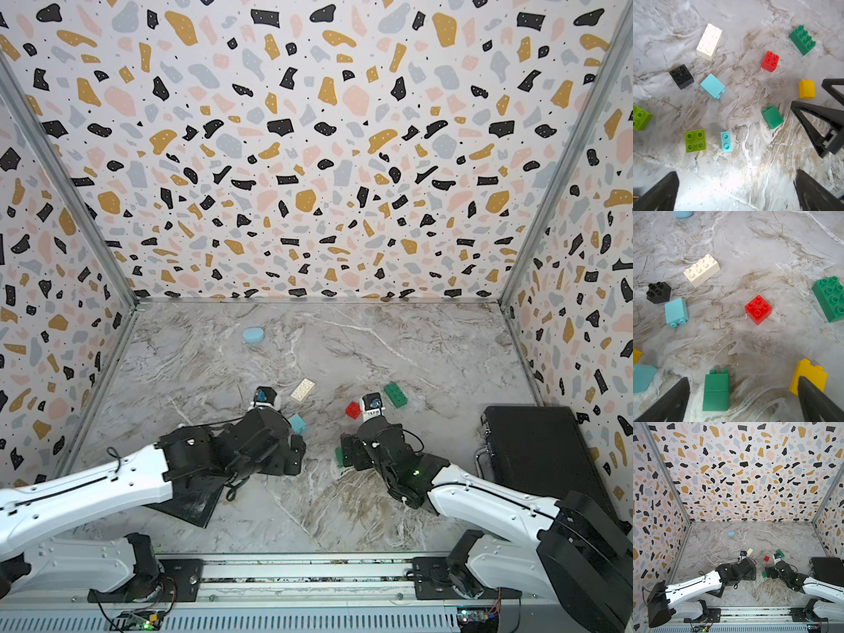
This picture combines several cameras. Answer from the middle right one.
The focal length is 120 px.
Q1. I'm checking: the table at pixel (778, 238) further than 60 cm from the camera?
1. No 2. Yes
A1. 1. No

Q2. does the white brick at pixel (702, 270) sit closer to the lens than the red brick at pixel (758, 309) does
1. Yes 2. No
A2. 2. No

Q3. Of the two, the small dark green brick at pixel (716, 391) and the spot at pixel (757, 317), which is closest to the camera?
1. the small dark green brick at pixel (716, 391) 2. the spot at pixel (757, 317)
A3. 1. the small dark green brick at pixel (716, 391)

